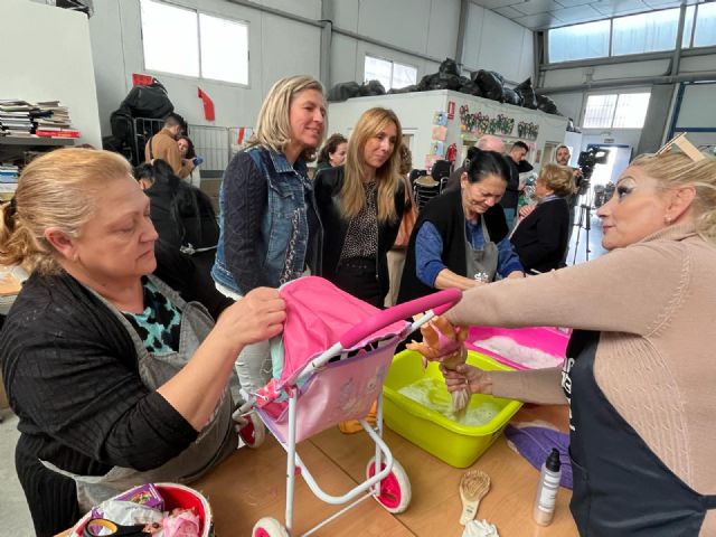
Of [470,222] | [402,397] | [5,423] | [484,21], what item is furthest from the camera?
[484,21]

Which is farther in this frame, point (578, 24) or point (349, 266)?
point (578, 24)

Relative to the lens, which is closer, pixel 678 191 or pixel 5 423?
pixel 678 191

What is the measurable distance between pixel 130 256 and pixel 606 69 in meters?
14.0

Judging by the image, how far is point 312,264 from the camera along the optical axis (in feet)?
6.94

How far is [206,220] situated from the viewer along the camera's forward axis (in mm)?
2748

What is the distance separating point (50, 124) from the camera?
12.0 ft

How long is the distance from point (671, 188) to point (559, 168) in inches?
108

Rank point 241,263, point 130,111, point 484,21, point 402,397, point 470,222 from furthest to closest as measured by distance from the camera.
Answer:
1. point 484,21
2. point 130,111
3. point 470,222
4. point 241,263
5. point 402,397

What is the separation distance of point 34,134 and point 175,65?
3.37 meters

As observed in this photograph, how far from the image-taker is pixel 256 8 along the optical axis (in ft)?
22.6

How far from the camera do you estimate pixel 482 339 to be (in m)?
1.78

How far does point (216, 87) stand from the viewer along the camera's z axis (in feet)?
22.1

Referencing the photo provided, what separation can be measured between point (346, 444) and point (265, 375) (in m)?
0.57

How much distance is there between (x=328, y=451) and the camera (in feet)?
3.78

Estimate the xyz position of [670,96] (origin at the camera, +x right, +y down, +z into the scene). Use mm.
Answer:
(7916, -4348, 10328)

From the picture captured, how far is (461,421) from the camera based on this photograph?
3.96ft

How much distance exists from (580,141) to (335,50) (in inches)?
309

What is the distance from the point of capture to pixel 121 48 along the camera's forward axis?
224 inches

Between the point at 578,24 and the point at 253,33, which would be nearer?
the point at 253,33

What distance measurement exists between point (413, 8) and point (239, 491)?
10502 mm

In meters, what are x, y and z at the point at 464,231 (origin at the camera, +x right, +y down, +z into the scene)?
(0.53, -0.18, 2.01)

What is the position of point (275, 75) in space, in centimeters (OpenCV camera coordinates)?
(-151, -354, 749)
